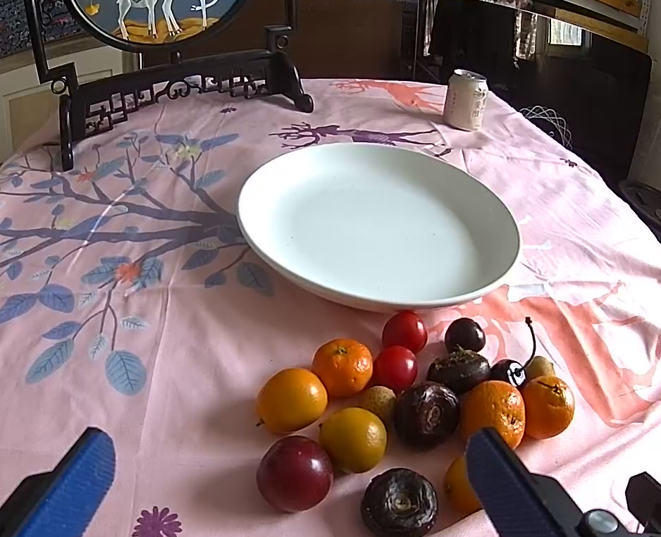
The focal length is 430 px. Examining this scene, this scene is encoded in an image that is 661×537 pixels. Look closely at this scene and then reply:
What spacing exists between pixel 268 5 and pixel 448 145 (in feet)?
2.943

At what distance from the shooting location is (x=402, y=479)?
0.203m

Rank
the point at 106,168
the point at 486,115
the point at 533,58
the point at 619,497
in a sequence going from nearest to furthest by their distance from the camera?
1. the point at 619,497
2. the point at 106,168
3. the point at 486,115
4. the point at 533,58

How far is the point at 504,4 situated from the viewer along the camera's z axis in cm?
123.6

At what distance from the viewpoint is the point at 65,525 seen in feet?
0.226

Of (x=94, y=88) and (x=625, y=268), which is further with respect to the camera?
(x=94, y=88)

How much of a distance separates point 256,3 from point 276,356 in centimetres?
122.1

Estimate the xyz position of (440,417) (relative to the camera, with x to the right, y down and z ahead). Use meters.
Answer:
(0.064, 0.083, 0.232)

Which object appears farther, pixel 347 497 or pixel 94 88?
pixel 94 88

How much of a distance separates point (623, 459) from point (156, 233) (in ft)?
1.409

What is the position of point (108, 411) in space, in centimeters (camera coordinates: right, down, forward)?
(-13.8, 8.9, 23.6)

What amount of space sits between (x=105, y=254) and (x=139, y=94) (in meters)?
0.335

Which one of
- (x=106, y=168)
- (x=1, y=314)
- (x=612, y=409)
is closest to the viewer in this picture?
(x=612, y=409)

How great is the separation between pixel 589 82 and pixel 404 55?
691 mm

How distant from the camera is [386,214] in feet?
1.379

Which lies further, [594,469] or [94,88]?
[94,88]

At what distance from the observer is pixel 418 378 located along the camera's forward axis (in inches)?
11.02

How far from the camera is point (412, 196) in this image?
1.478 ft

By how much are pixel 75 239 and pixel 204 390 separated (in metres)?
0.234

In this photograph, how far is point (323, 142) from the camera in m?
0.544

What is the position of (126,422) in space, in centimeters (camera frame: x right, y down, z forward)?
(-12.4, 9.3, 23.2)

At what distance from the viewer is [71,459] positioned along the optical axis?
0.265 feet

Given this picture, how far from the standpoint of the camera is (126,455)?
21.5 cm
